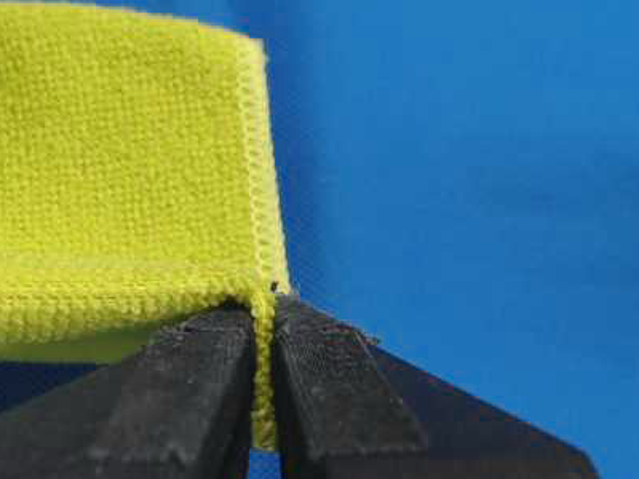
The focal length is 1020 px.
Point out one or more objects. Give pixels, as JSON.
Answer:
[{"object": "towel", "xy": [5, 168]}]

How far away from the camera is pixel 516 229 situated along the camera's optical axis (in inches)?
9.98

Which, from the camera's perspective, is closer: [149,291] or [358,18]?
[149,291]

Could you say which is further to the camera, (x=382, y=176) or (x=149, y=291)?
(x=382, y=176)

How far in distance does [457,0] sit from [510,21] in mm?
15

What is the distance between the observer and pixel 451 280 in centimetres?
24.6

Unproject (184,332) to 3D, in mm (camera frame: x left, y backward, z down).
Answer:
(17, -124, 11)

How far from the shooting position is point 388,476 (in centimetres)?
7.6

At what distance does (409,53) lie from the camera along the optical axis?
26.6 cm

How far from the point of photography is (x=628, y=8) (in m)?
0.282

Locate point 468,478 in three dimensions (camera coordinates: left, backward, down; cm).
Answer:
(-1.1, -7.6, 1.8)

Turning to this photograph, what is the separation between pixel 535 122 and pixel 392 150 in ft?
0.129

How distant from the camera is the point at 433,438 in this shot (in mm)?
84

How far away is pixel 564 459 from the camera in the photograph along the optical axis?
0.079 meters

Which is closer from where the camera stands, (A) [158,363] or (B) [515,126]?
(A) [158,363]

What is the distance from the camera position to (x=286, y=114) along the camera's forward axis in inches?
10.00

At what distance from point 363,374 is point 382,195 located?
0.146m
